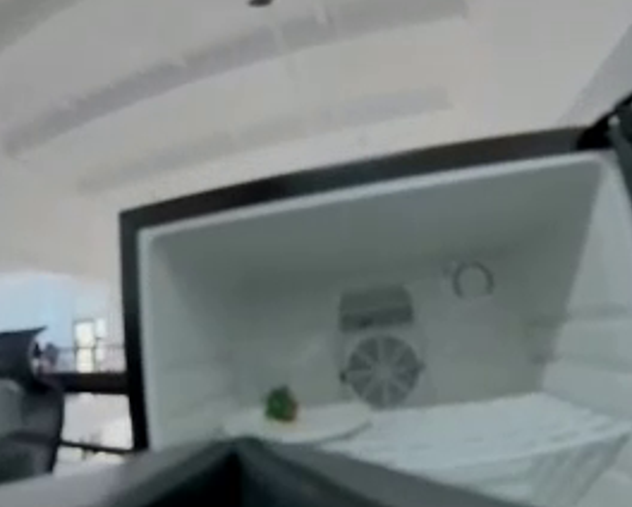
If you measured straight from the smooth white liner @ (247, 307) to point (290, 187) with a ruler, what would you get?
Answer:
~22.8cm
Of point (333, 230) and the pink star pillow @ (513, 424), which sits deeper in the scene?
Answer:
I don't see any pink star pillow in this image.
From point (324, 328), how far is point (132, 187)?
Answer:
Straight line: 423.5cm.
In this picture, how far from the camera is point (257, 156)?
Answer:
About 409.5cm.
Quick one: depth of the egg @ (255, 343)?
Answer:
I don't see the egg anywhere in the frame.
